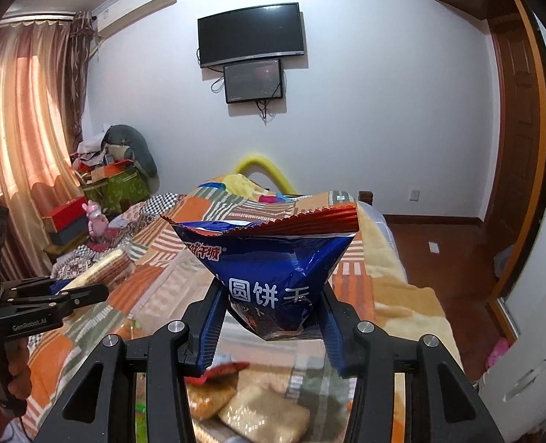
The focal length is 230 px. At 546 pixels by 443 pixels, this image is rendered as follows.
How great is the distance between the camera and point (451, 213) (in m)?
1.567

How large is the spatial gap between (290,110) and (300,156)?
332 millimetres

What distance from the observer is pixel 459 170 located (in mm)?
1383

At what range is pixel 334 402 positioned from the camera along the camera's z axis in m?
0.175

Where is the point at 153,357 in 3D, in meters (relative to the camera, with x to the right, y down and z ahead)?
(-0.037, 0.042, 0.054)

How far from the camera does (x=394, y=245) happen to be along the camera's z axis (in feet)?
1.931

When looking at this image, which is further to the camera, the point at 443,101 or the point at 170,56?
the point at 170,56

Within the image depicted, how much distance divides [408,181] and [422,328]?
1603 mm

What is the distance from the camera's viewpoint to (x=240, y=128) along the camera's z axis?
1.520 metres

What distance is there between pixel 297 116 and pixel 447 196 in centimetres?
140.1

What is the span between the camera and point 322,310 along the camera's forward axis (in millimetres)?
87

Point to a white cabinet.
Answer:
(533, 370)

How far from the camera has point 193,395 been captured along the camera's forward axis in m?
0.146

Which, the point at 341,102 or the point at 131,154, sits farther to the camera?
the point at 131,154

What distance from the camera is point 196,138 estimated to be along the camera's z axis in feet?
5.194

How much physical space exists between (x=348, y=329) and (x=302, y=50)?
1.582m

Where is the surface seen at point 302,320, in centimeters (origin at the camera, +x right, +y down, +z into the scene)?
(1.3, 4.1, 8.9)

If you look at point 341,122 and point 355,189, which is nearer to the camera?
point 341,122
